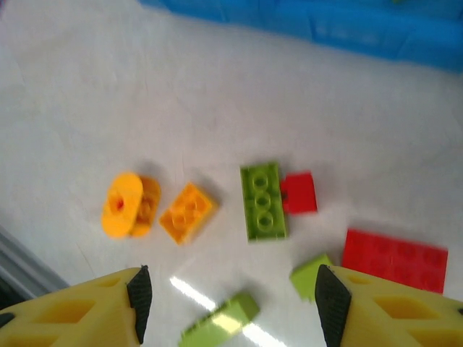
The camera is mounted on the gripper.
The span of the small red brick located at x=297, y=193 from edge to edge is 2.5 centimetres.
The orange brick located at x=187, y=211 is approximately 3.2 centimetres in width.
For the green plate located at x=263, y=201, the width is 3.1 centimetres.
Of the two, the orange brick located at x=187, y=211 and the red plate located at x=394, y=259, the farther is the orange brick.
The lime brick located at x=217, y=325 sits 21.6 centimetres from the camera.
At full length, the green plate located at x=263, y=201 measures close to 6.1 centimetres.
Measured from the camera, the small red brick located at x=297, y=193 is 21.5 centimetres away.
